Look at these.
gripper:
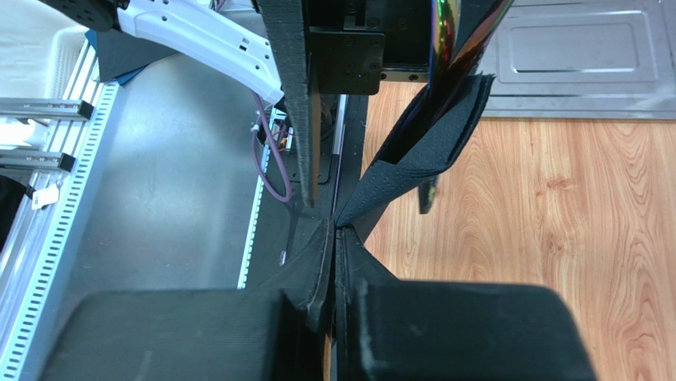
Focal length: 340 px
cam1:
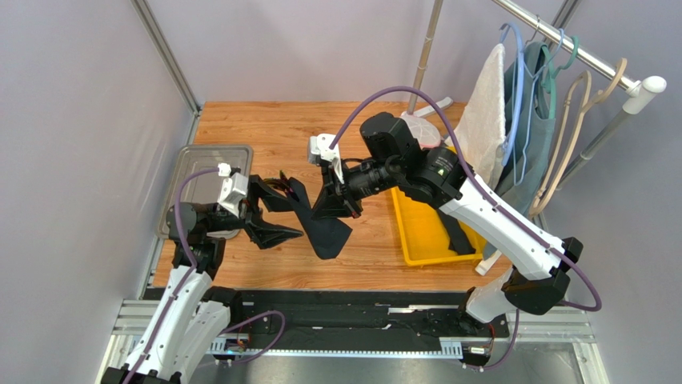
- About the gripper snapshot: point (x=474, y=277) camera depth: 0.46 m
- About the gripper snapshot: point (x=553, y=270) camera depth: 0.45 m
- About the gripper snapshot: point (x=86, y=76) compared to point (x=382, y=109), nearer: point (x=382, y=109)
